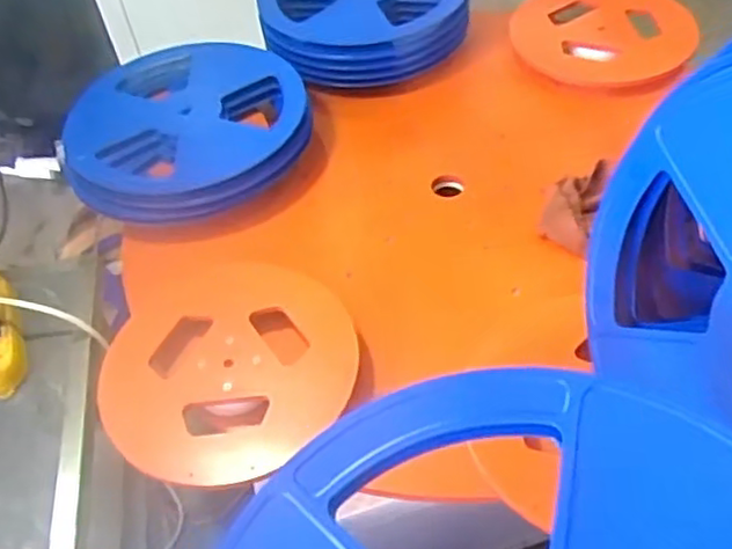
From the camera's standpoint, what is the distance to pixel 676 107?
18.92 inches

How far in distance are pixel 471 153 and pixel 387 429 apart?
28.81 inches

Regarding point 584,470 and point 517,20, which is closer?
point 584,470

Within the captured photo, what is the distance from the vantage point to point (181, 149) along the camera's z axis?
39.54 inches

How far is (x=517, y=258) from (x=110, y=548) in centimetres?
77.3

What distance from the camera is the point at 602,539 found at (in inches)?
13.88

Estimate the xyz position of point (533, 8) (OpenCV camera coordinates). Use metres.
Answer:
(0.268, -0.425, 1.213)

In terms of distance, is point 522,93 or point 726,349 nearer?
point 726,349

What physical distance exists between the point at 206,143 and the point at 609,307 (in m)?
0.622

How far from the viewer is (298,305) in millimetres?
866

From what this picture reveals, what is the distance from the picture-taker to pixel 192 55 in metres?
1.124

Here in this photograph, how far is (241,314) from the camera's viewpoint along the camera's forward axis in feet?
2.793

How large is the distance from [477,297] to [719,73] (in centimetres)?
47.4

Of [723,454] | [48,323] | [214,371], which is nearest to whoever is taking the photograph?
[723,454]

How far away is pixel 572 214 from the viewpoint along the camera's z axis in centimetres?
91.9

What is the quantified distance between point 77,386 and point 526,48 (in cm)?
81.1

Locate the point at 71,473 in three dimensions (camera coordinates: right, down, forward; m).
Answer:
(-0.335, 0.226, 0.862)

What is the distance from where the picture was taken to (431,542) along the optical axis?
3.304 feet

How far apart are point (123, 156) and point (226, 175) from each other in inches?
5.43

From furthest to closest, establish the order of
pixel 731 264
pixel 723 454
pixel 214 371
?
pixel 214 371, pixel 731 264, pixel 723 454

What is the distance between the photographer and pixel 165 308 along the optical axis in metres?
0.855

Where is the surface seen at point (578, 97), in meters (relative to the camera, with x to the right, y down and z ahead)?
(0.308, -0.256, 1.100)

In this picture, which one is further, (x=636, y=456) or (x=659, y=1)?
(x=659, y=1)
